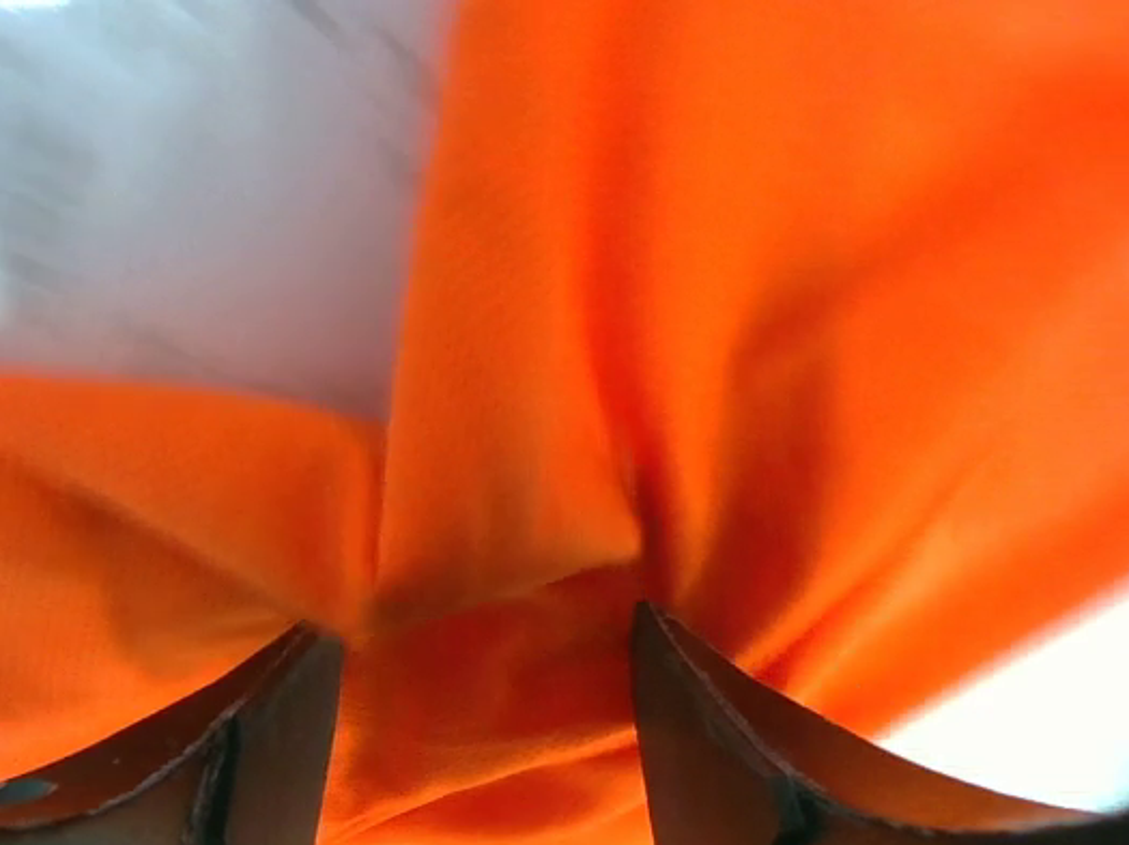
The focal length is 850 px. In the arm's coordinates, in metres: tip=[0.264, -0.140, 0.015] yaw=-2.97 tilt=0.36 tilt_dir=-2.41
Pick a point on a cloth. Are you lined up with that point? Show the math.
Cloth: pixel (785, 321)
Where the gripper would land: (479, 624)
Gap right in the picture ~ 0.047 m
Gap up in the picture ~ 0.053 m
Picture right, in the arm's axes = (cos(yaw), sin(yaw)) = (cos(-2.97), sin(-2.97)) = (-0.985, -0.171)
Picture up, in the arm's axes = (-sin(yaw), cos(yaw)) = (0.171, -0.985)
Move = gap right * picture right + gap up * picture up = 0.047 * (-0.985, -0.171) + 0.053 * (0.171, -0.985) = (-0.037, -0.060) m
Goal = tip + move = (0.264, -0.140) + (-0.037, -0.060) = (0.227, -0.200) m
Distance to move = sqrt((-0.037)**2 + (-0.060)**2) = 0.070 m
Lined up (within 0.02 m)? 0.070 >= 0.02, so no
